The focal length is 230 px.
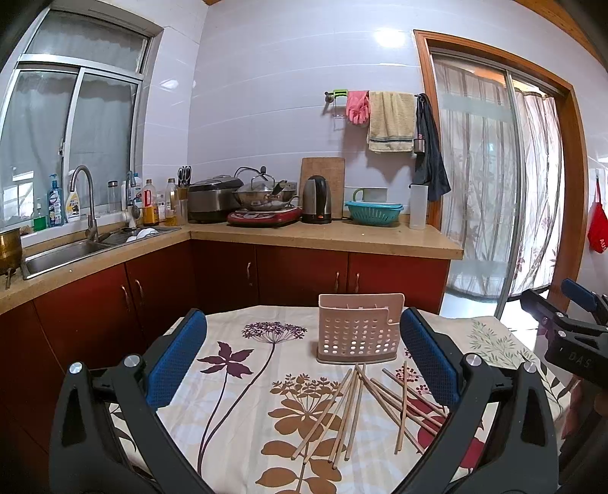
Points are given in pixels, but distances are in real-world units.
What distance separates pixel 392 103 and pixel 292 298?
108.4 centimetres

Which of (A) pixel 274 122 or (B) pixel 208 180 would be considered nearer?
(B) pixel 208 180

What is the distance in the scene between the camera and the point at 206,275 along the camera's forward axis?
1016 mm

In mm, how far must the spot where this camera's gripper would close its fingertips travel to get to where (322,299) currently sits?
360

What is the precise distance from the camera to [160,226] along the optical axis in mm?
1064

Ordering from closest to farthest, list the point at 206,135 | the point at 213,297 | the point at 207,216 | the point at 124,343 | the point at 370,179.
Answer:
the point at 124,343
the point at 213,297
the point at 207,216
the point at 370,179
the point at 206,135

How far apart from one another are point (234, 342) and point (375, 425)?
37.7 cm

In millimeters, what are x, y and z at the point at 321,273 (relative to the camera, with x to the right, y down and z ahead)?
(65, 100, 846)

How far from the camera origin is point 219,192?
1127 millimetres

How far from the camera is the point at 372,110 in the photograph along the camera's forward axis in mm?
1052

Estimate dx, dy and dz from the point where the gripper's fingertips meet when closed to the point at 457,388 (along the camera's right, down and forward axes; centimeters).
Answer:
(5.4, 1.5, -7.3)

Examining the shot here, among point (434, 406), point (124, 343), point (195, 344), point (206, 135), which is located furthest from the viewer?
point (206, 135)

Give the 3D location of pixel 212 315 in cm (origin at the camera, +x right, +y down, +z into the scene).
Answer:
(-27.7, 21.3, 65.7)

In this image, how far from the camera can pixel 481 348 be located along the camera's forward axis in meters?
0.430

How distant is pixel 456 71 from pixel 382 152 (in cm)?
100.8

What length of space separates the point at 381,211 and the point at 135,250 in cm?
102.4

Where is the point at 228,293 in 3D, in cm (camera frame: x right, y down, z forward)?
(-34.0, 21.8, 100.1)

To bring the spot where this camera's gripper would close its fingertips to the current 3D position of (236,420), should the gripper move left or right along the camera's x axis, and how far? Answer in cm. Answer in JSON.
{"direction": "left", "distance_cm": 11.4}

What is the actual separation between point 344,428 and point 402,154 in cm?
126.9

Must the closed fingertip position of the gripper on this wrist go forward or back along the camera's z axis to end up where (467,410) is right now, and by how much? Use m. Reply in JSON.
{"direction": "back", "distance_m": 0.087}

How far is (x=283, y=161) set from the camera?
4.454ft

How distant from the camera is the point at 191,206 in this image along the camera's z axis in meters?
1.128

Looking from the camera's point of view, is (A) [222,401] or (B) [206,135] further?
(B) [206,135]

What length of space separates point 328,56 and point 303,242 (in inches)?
47.74

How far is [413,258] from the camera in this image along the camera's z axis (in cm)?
73.3

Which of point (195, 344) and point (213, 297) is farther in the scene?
point (213, 297)

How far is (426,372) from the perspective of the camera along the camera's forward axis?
3.14 inches
